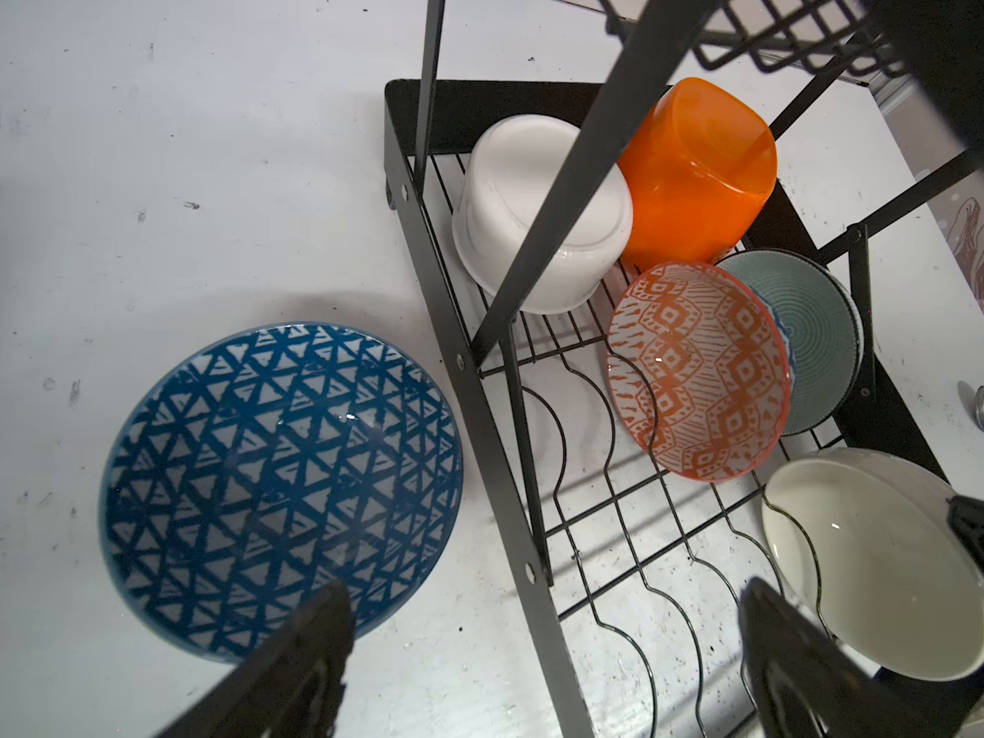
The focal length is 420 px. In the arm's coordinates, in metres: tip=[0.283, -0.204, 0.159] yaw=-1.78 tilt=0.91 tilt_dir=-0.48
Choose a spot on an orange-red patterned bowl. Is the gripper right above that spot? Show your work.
Orange-red patterned bowl: at (690, 329)
Where the gripper would land: (446, 570)
Error right in the image ≈ 0.137 m
Error up in the image ≈ 0.131 m
Image right, in the arm's axes = (cos(yaw), sin(yaw)) = (cos(-1.78), sin(-1.78)) = (-0.208, -0.978)
Image up, in the arm's axes = (-sin(yaw), cos(yaw)) = (0.978, -0.208)
Move = error right × image right + error up × image up = 0.137 × (-0.208, -0.978) + 0.131 × (0.978, -0.208) = (0.100, -0.161) m
Target = tip + move = (0.283, -0.204) + (0.100, -0.161) = (0.383, -0.365) m
Length of the move = √(0.100² + (-0.161)²) = 0.190 m
Lined up (within 0.02 m)? 0.190 ≥ 0.02, so no
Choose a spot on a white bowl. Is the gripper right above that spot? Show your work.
White bowl: at (912, 606)
Where the gripper would land: (446, 570)
Error right in the image ≈ 0.242 m
Error up in the image ≈ -0.018 m
Image right, in the arm's axes = (cos(yaw), sin(yaw)) = (cos(-1.78), sin(-1.78)) = (-0.208, -0.978)
Image up, in the arm's axes = (-sin(yaw), cos(yaw)) = (0.978, -0.208)
Move = error right × image right + error up × image up = 0.242 × (-0.208, -0.978) + (-0.018) × (0.978, -0.208) = (-0.068, -0.233) m
Target = tip + move = (0.283, -0.204) + (-0.068, -0.233) = (0.215, -0.437) m
Length of the move = √((-0.068)² + (-0.233)²) = 0.243 m
Lined up (within 0.02 m)? 0.243 ≥ 0.02, so no
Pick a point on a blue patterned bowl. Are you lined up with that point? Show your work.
Blue patterned bowl: at (285, 472)
Where the gripper would land: (446, 570)
Error right in the image ≈ -0.081 m
Error up in the image ≈ 0.041 m
Image right, in the arm's axes = (cos(yaw), sin(yaw)) = (cos(-1.78), sin(-1.78)) = (-0.208, -0.978)
Image up, in the arm's axes = (-sin(yaw), cos(yaw)) = (0.978, -0.208)
Move = error right × image right + error up × image up = -0.081 × (-0.208, -0.978) + 0.041 × (0.978, -0.208) = (0.057, 0.071) m
Target = tip + move = (0.283, -0.204) + (0.057, 0.071) = (0.340, -0.133) m
Length of the move = √(0.057² + 0.071²) = 0.091 m
Lined up (within 0.02 m)? 0.091 ≥ 0.02, so no
